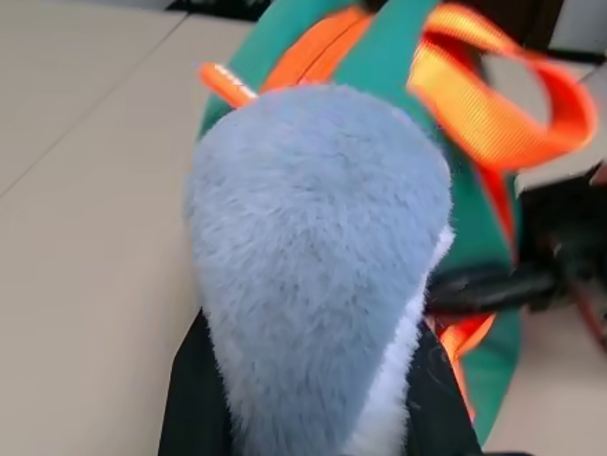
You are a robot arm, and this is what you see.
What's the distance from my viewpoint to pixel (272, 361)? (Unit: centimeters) around 7.7cm
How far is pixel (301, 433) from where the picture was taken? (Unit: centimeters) around 7.4cm
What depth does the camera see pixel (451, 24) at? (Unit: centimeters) around 21.3cm
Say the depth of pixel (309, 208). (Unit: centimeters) around 8.6cm
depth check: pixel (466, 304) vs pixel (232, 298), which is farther pixel (466, 304)
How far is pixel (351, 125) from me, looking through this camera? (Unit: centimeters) around 9.5cm
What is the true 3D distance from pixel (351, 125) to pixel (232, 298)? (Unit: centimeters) around 3.6cm
